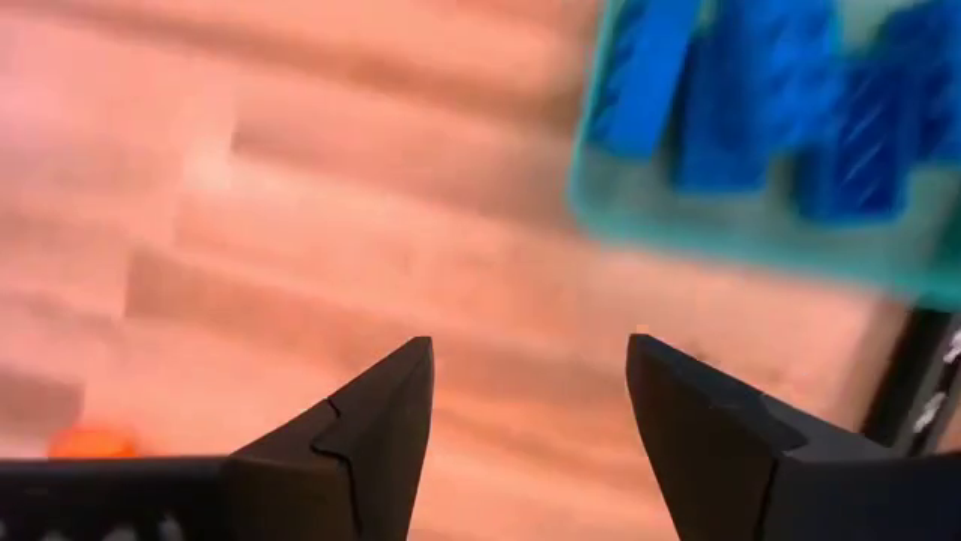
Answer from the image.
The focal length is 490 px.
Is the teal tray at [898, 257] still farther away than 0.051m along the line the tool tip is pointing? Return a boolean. true
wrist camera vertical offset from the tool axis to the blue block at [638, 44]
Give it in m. up by 0.072m
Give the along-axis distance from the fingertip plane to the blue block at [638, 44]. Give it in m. ~0.107m
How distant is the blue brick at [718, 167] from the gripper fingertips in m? ~0.136m
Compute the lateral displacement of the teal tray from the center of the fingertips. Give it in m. right by 0.184m
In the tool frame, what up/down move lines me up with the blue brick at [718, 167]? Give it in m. up by 0.026m
